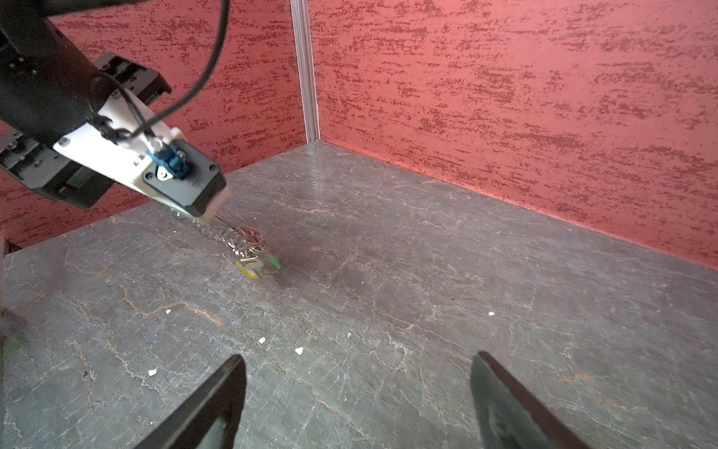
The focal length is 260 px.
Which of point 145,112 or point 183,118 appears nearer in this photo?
point 145,112

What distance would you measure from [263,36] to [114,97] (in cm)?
65.2

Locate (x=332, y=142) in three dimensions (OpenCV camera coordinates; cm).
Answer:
(-8.9, -25.7, 88.0)

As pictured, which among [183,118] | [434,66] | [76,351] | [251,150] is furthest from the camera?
[251,150]

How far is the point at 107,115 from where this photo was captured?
0.165 m

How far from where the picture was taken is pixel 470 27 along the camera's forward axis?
48.1 cm

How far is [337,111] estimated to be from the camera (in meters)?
0.803

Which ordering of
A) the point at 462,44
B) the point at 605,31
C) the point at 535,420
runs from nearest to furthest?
the point at 535,420 < the point at 605,31 < the point at 462,44

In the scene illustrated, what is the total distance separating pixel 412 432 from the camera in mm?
245

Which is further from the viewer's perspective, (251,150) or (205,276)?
(251,150)

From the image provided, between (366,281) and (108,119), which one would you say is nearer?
(108,119)

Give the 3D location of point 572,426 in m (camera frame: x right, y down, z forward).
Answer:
(0.193, 0.171, 0.248)

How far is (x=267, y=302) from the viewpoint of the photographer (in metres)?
0.359

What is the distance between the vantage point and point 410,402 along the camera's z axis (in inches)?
10.39

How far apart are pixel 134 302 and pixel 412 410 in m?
0.381

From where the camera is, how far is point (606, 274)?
388 mm

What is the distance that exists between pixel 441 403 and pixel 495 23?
0.548 meters

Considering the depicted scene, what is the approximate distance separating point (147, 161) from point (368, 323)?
0.270 m

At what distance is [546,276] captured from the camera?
1.270 feet

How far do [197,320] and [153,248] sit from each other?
20.0cm

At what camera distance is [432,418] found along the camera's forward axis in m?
0.253

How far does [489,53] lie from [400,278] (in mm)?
417

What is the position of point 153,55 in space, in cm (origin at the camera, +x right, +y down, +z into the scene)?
(-43.1, -33.3, 53.9)
